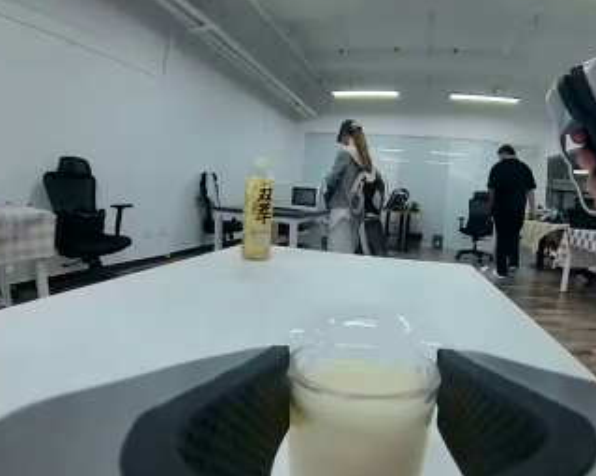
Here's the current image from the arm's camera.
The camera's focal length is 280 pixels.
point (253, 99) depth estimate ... 15 feet.
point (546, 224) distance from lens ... 10 feet.
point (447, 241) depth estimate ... 17 feet.
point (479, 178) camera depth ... 15 feet.
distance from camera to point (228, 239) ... 14 feet.
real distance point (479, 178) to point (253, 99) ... 15 feet.
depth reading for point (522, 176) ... 9 feet.
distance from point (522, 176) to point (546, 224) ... 4 feet.
